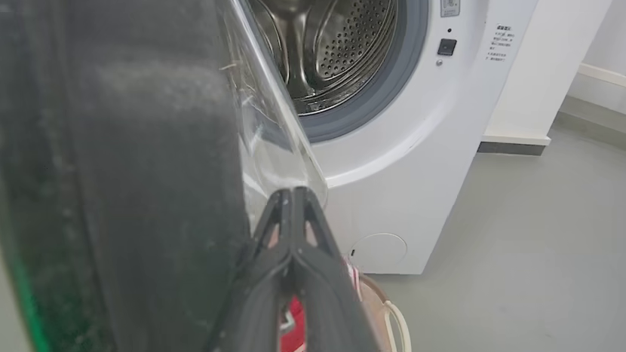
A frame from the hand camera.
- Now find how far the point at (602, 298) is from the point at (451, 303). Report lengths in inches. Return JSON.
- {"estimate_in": 14.3}
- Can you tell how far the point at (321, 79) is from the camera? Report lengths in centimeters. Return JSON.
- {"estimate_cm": 90.8}
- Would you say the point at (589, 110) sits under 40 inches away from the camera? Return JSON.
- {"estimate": false}
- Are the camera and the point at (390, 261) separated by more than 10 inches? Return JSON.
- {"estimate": true}
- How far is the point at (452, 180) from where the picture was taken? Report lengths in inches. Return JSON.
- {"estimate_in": 25.2}
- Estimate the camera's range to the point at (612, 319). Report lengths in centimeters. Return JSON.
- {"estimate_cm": 77.1}
